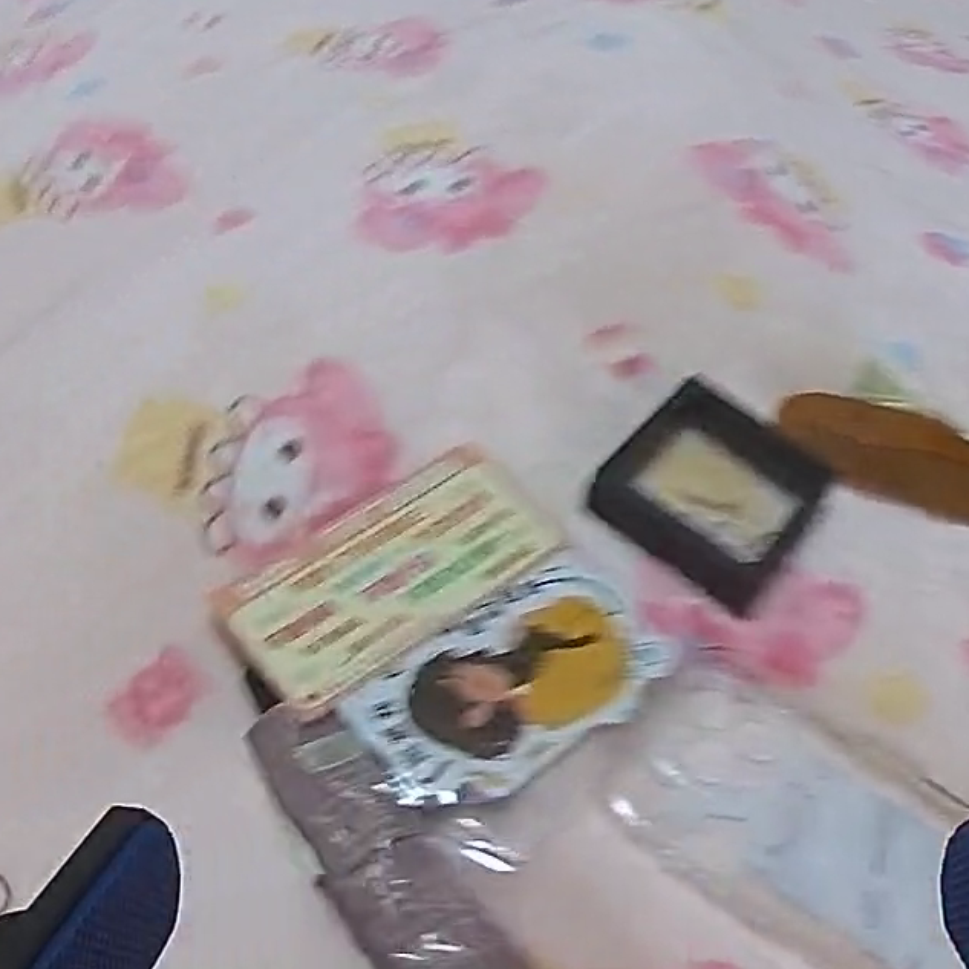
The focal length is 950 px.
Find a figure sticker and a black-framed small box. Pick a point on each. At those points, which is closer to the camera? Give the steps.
Figure sticker: at (513, 685), depth ≈ 29.0 cm
Black-framed small box: at (709, 490), depth ≈ 34.6 cm
Compare the depths: 29.0 < 34.6
Closer: figure sticker
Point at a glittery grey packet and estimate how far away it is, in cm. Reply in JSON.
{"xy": [438, 931], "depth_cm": 24.5}
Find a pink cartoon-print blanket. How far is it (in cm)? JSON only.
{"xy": [254, 166], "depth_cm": 40.8}
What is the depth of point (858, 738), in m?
0.298
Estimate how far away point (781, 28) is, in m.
0.583
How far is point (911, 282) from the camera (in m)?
0.447
